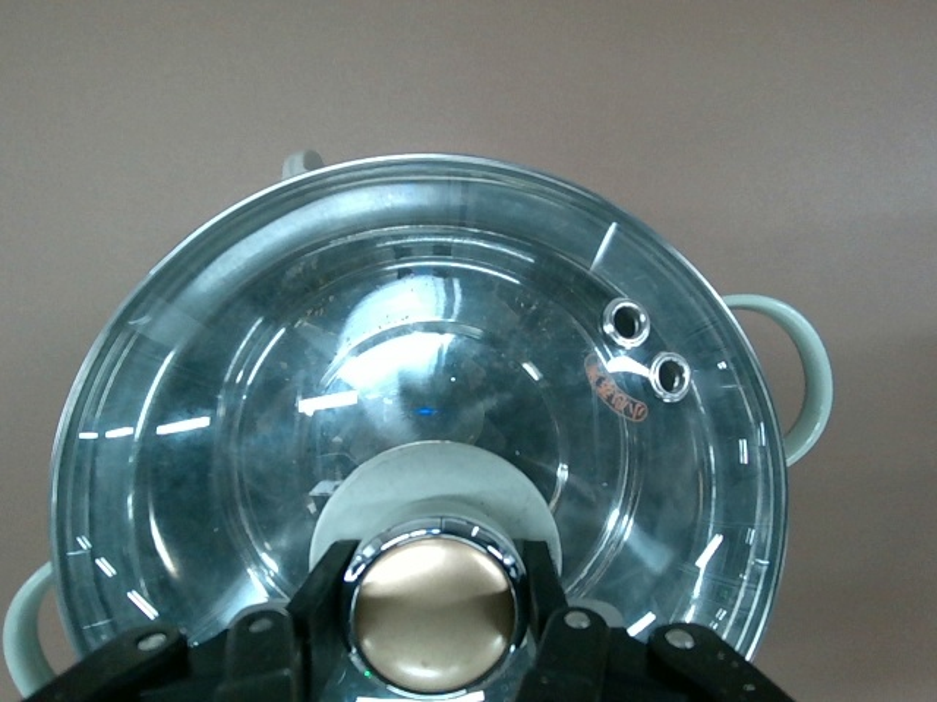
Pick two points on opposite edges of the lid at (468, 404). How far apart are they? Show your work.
Physical span ≈ 23.0 cm
Endpoints: (68, 403), (770, 405)
Span in the image = √((770 − 68)² + (405 − 403)²) = 702 px
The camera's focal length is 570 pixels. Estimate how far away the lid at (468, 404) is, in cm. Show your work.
Distance from the camera = focal length × physical span / span in the image = 570 × 23.0 / 702 = 18.7 cm
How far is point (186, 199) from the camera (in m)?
0.301
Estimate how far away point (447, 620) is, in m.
0.133
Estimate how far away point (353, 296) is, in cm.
20.0
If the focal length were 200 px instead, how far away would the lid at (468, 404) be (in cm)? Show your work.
Distance from the camera = focal length × physical span / span in the image = 200 × 23.0 / 702 = 6.6 cm
